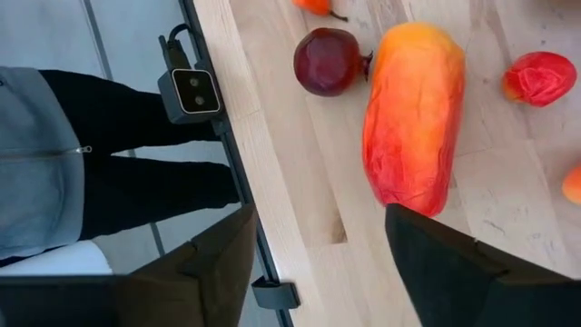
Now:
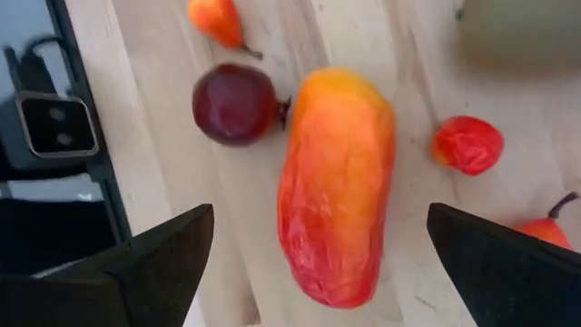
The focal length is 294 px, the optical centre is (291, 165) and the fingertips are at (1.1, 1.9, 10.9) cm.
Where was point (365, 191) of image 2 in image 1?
[435, 120]
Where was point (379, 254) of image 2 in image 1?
[447, 173]
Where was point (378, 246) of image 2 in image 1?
[446, 166]
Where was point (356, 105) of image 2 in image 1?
[429, 51]
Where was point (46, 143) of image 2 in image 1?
[190, 103]
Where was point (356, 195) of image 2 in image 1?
[427, 124]
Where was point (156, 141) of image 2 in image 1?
[262, 100]
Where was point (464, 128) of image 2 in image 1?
[533, 63]
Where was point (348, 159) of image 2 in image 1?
[420, 95]
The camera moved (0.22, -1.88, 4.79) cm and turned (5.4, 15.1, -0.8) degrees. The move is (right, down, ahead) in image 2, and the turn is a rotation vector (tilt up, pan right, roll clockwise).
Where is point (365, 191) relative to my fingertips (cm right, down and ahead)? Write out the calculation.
Same point in image 1: (435, 120)
Lens distortion: small
Corrected for the turn = (435, 120) rotated by (-5.4, -15.1, 0.8) degrees = (348, 152)
Shift in y = 152 - 191 = -39 px
Pixels from centre = 152 - 165 = -13 px
Depth = (focal length × move down - pixels from centre × move ahead) / shift = (294 × (-1.88) - (-13) × 4.79) / (-39) = (-552.72 - (-62.27)) / (-39) = -490.45 / (-39) = 12.6 cm
Right of the camera = (x - centre x) × depth / focal length = (365 - 291) × 12.6 / 294 = 3.2 cm
Down from the camera = (y - centre y) × depth / focal length = (191 - 165) × 12.6 / 294 = 1.1 cm
Offset = (right, down, depth) - fingertips = (3.2, 1.1, 12.6) - (1.1, 1.9, 10.9) = (2.1, -0.8, 1.7) cm
Would closing now pinch that exact spot? no
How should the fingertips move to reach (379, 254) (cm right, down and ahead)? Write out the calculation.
Same point in image 1: (447, 173)
Lens distortion: small
Corrected for the turn = (447, 173) rotated by (-5.4, -15.1, 0.8) degrees = (358, 200)
Shift in y = 200 - 254 = -54 px
Pixels from centre = 200 - 165 = 35 px
Depth = (focal length × move down - pixels from centre × move ahead) / shift = (294 × (-1.88) - 35 × 4.79) / (-54) = (-552.72 - 167.65) / (-54) = -720.37 / (-54) = 13.3 cm
Right of the camera = (x - centre x) × depth / focal length = (379 - 291) × 13.3 / 294 = 4.0 cm
Down from the camera = (y - centre y) × depth / focal length = (254 - 165) × 13.3 / 294 = 4.0 cm
Offset = (right, down, depth) - fingertips = (4.0, 4.0, 13.3) - (1.1, 1.9, 10.9) = (2.9, 2.1, 2.4) cm
Would closing now pinch that exact spot? no
